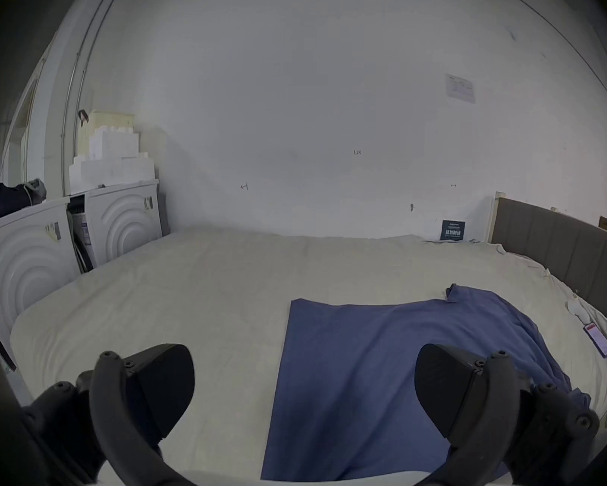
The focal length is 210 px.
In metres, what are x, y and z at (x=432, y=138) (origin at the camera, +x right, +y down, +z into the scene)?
(0.739, -0.600, 0.982)

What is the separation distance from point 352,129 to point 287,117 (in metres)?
0.364

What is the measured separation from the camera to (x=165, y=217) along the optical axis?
1.344 m

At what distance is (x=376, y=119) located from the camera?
39.33 inches

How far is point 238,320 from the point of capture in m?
0.463

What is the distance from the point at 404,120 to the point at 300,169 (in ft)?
2.180

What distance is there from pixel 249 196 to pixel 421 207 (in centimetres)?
102.3

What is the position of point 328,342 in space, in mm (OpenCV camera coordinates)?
(51, 204, 403)

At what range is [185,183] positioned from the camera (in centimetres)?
125.0

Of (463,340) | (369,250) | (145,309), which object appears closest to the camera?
(463,340)

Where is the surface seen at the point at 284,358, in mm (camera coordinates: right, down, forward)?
(-36, 217, 363)

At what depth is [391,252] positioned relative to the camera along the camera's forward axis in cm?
90.5

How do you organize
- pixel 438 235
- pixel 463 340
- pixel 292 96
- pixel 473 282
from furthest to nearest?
pixel 438 235 > pixel 292 96 > pixel 473 282 > pixel 463 340

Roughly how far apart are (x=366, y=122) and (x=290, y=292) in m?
0.985

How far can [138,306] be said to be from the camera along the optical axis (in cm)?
45.8

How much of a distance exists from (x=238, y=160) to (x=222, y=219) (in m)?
0.384

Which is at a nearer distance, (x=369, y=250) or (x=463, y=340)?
(x=463, y=340)

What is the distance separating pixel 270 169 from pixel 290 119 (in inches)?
12.00

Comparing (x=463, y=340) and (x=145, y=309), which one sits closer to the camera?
(x=463, y=340)

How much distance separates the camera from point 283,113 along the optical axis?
105.4 centimetres

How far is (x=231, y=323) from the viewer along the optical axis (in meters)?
0.452

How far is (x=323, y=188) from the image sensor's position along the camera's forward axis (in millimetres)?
1156

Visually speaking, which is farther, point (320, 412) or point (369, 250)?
point (369, 250)
